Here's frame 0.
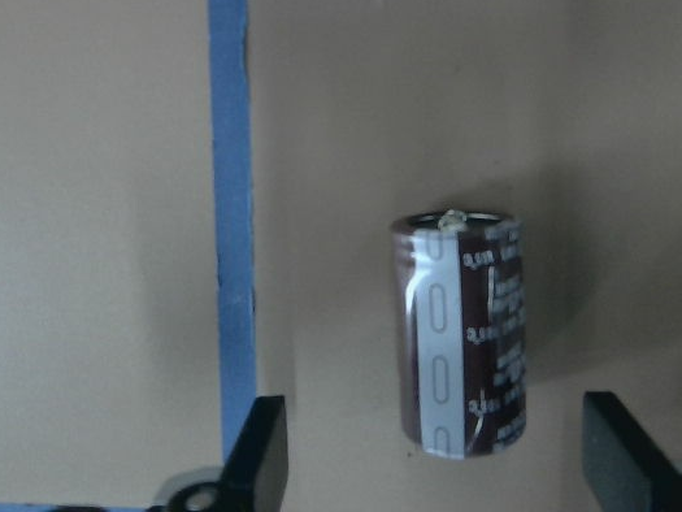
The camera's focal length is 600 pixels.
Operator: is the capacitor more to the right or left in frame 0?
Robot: right
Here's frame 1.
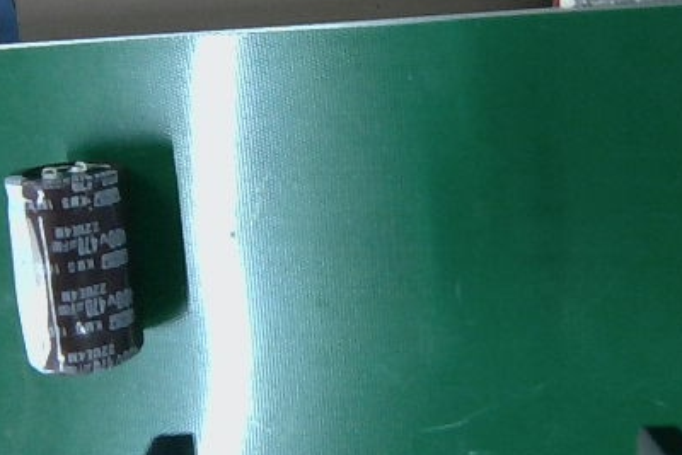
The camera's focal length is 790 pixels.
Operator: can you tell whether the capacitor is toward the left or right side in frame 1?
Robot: left
